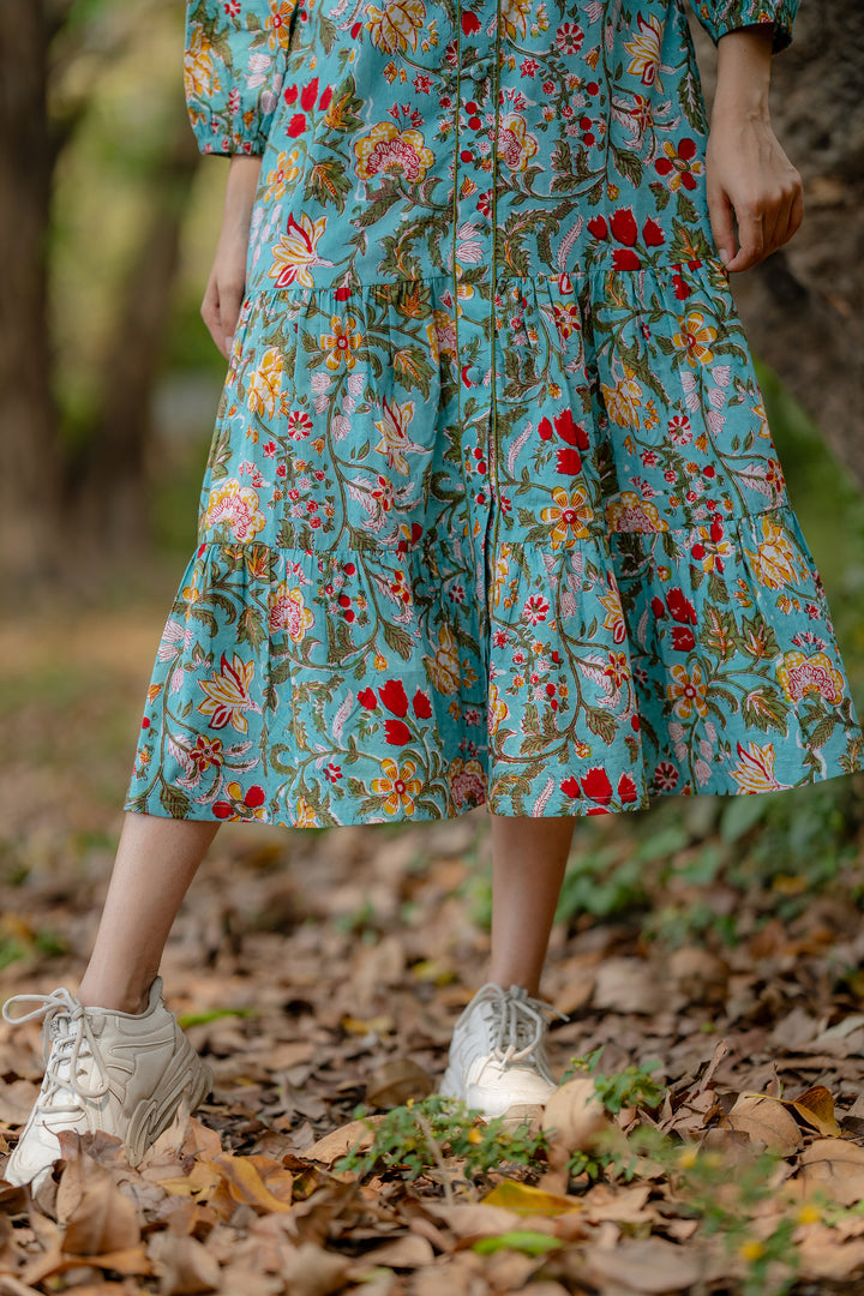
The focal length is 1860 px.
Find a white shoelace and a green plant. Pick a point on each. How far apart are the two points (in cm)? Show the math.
White shoelace: pixel (519, 1023), depth ≈ 171.8 cm
Green plant: pixel (441, 1140), depth ≈ 151.7 cm
Offset in the image plane ≈ 9.2 cm
Depth offset = 171.8 − 151.7 = 20.1 cm
Straight-line distance = √(offset in the image plane² + depth offset²) = √(9.2² + 20.1²) = 22.1 cm
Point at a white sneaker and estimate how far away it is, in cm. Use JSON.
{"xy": [501, 1051], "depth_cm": 169.4}
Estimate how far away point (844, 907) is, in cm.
218.8
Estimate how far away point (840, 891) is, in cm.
222.8
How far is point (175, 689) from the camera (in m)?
1.602
